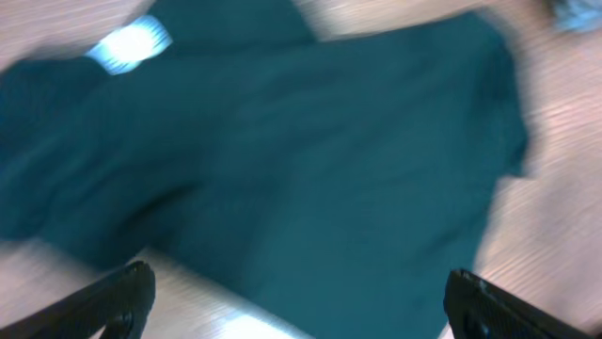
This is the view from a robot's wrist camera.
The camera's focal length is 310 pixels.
What's the left/right, up/down, in/out move that gets the jaws onto the small white label at pixel (136, 42)? In centimeters, please. Just the number. Use signs: + is right and up and forward.
=> [-15, +6, +23]
Under 15 cm from my fingertips to the dark fabric at pixel (295, 159)? Return a boolean.
=> false
